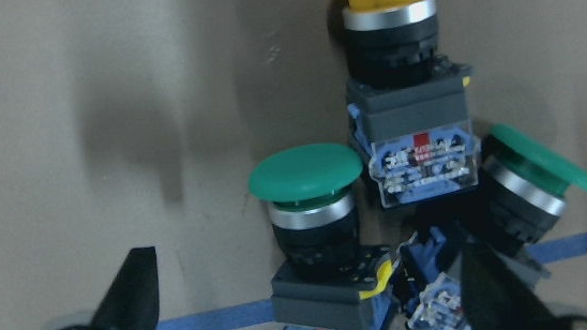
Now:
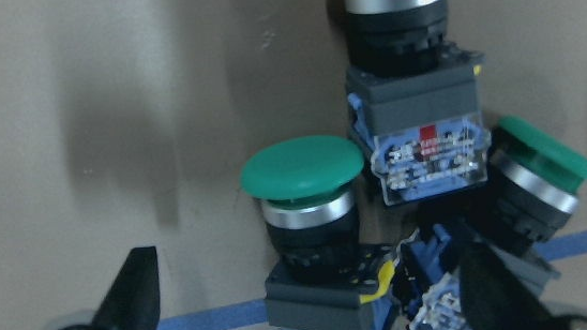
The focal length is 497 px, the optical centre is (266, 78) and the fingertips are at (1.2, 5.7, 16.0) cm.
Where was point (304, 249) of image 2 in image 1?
[308, 248]
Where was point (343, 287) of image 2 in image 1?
[344, 285]
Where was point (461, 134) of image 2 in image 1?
[452, 141]
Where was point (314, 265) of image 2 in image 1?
[317, 263]
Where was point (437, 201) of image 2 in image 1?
[432, 204]
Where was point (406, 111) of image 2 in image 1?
[401, 120]
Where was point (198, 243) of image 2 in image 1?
[209, 245]
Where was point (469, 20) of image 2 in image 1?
[459, 35]
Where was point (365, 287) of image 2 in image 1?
[365, 284]
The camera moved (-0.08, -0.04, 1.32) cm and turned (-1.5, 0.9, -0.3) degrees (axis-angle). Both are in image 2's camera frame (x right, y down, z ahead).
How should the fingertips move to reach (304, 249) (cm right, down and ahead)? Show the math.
Match in image 1: (308, 248)
Lens distortion: small
Without the rotation = (308, 248) rotated by (1.5, -0.9, 0.3) degrees = (299, 234)
Parallax in y = 234 - 249 = -15 px
Pixels from centre = 234 - 78 = 156 px
Depth = (focal length × move down - pixels from centre × move ahead) / parallax = (497 × (-0.04) - 156 × 1.32) / (-15) = (-19.88 - 205.92) / (-15) = -225.8 / (-15) = 15.1 cm
Right of the camera = (x - centre x) × depth / focal length = (304 - 266) × 15.1 / 497 = 1.2 cm
Down from the camera = (y - centre y) × depth / focal length = (249 - 78) × 15.1 / 497 = 5.2 cm
Offset = (right, down, depth) - fingertips = (1.2, 5.2, 15.1) - (1.2, 5.7, 16.0) = (0.0, -0.5, -0.9) cm
If I closed now, would that point be between the fingertips? yes
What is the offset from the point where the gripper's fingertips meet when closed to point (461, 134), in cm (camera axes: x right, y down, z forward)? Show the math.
Match in image 1: (452, 141)
Lens distortion: small
Without the rotation = (452, 141) rotated by (1.5, -0.9, 0.3) degrees = (442, 128)
Parallax in x = 442 - 461 = -19 px
Pixels from centre = 442 - 266 = 176 px
Depth = (focal length × move right - pixels from centre × move ahead) / parallax = (497 × (-0.08) - 176 × 1.32) / (-19) = (-39.76 - 232.32) / (-19) = -272.08 / (-19) = 14.3 cm
Right of the camera = (x - centre x) × depth / focal length = (461 - 266) × 14.3 / 497 = 5.6 cm
Down from the camera = (y - centre y) × depth / focal length = (134 - 78) × 14.3 / 497 = 1.6 cm
Offset = (right, down, depth) - fingertips = (5.6, 1.6, 14.3) - (1.2, 5.7, 16.0) = (4.4, -4.1, -1.7) cm
If I closed now, would that point be between the fingertips? no
